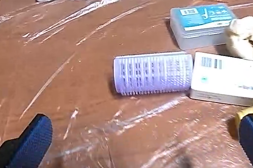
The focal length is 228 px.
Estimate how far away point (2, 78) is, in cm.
23.7
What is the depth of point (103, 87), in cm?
22.6
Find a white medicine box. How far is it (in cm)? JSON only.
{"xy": [233, 81], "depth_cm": 20.5}
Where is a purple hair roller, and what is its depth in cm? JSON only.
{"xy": [151, 73], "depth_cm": 19.7}
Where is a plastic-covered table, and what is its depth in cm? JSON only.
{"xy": [58, 44], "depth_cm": 27.5}
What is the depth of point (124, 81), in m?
0.20
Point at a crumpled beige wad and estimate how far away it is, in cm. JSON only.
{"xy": [250, 38], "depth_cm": 22.7}
